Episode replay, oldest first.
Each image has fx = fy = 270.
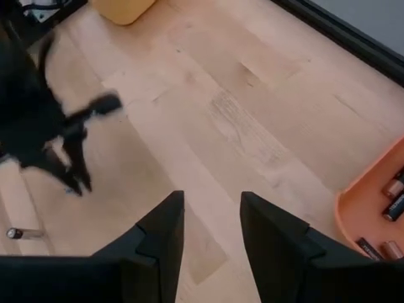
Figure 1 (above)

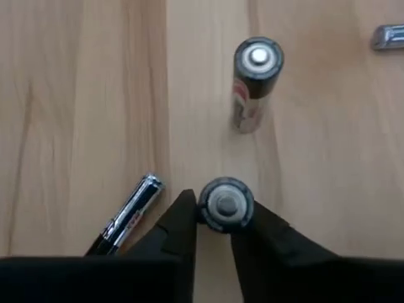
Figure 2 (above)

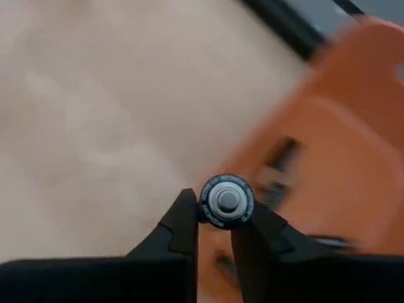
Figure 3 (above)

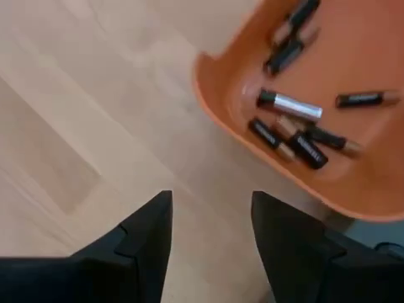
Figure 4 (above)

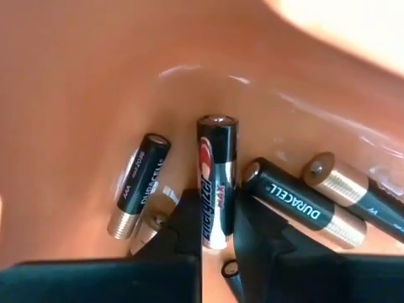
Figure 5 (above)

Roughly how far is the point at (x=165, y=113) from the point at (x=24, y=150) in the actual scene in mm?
52

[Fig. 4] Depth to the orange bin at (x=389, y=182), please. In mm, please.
164

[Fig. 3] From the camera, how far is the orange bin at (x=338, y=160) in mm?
231

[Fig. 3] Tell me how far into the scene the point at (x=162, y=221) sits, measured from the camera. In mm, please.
75

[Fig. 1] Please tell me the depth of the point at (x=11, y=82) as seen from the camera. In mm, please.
255

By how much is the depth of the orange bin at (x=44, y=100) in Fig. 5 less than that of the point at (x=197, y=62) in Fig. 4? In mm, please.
67

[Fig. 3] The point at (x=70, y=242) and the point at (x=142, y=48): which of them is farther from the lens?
point at (x=142, y=48)

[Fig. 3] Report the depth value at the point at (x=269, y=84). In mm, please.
245

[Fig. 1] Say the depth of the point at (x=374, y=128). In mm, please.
336

